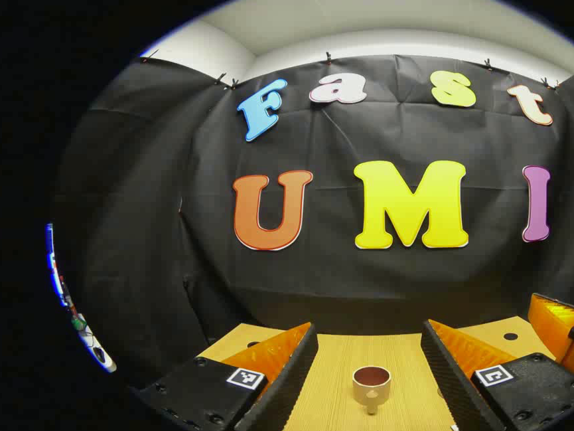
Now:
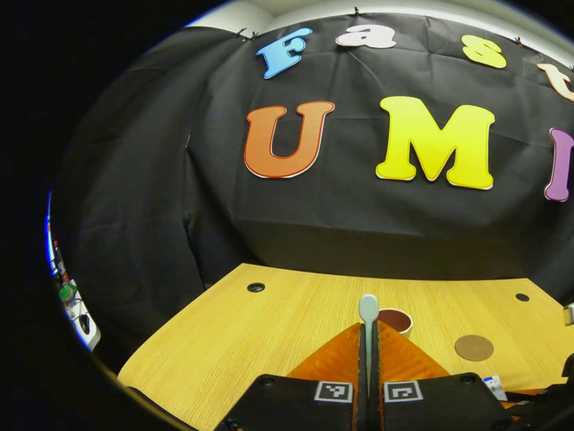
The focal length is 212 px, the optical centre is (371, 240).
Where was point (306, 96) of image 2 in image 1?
[286, 163]
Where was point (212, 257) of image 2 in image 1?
[213, 315]
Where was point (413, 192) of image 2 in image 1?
[392, 258]
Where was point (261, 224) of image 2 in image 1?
[255, 291]
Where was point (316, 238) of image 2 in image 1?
[306, 304]
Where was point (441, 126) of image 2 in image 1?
[413, 189]
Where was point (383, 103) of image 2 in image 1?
[356, 171]
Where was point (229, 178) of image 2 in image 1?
[222, 245]
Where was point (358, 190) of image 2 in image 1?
[341, 261]
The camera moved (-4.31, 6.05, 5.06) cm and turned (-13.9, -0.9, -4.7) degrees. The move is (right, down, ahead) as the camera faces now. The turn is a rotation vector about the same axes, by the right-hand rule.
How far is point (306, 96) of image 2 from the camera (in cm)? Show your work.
In image 1: (286, 163)
Lens distortion: too large to triangulate
Depth by eye ≈ 47.9 cm
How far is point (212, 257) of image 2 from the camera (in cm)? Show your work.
In image 1: (213, 315)
Lens distortion: too large to triangulate
Depth by eye ≈ 60.6 cm
